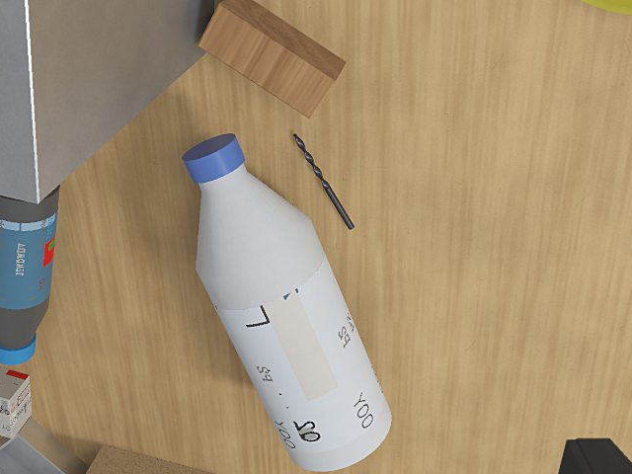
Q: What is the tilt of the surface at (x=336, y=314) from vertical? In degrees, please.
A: 15 deg.
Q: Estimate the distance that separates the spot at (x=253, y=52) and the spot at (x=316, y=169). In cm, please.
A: 8 centimetres.
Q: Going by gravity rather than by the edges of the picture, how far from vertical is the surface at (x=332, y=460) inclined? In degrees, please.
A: 81 deg.
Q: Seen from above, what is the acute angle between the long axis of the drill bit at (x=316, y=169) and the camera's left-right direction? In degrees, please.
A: 59 deg.
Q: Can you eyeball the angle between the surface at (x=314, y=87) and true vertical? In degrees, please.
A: 90 deg.
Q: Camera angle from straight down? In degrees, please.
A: 32 deg.
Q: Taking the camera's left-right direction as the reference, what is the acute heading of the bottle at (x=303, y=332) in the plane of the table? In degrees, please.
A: 69 deg.
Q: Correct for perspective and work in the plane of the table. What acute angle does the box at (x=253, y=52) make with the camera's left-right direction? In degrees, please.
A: 31 deg.
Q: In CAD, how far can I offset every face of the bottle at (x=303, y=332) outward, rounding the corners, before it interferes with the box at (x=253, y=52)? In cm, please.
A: 3 centimetres.
